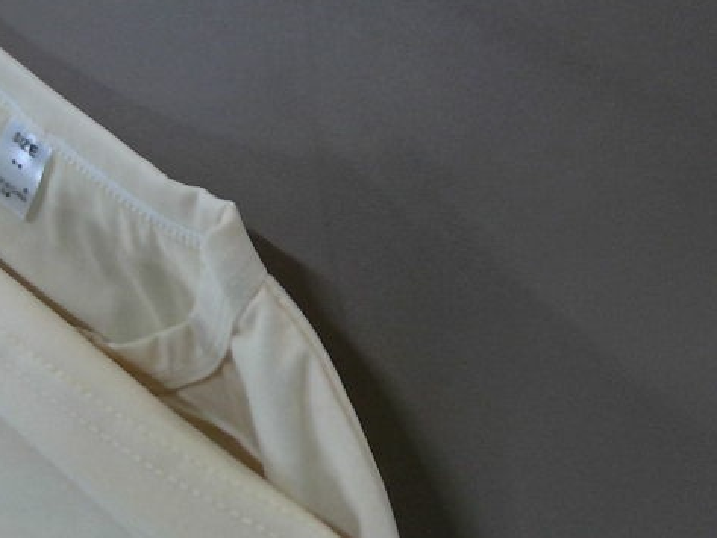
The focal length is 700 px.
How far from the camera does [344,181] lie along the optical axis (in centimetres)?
19.9

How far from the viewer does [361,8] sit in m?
0.195

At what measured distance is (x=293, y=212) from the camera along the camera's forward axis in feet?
0.664

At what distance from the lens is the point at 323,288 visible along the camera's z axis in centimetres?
20.2

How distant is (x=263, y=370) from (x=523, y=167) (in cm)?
8.7

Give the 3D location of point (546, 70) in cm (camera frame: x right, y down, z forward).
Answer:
(4.8, -5.1, 18.6)

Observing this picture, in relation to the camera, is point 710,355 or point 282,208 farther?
point 282,208

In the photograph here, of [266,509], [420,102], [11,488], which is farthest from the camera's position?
[11,488]

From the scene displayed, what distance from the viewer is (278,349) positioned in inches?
7.27

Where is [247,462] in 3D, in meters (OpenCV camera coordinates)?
(-0.032, 0.057, 0.201)

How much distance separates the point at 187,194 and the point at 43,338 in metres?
0.059

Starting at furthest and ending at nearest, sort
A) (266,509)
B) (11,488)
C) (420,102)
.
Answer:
(11,488), (420,102), (266,509)

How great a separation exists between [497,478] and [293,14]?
14.2 centimetres

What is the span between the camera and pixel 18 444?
214mm

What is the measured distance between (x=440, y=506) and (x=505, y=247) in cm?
7.6

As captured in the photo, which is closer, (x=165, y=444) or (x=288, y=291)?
(x=165, y=444)

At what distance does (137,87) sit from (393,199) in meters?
0.086

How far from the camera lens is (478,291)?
193mm

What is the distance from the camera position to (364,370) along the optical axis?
0.202 m

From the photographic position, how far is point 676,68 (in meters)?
0.180

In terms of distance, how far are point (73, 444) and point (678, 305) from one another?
0.537 feet

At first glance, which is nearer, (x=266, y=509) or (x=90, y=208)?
(x=266, y=509)

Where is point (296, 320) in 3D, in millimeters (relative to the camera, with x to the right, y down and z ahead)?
(-17, 14, 188)
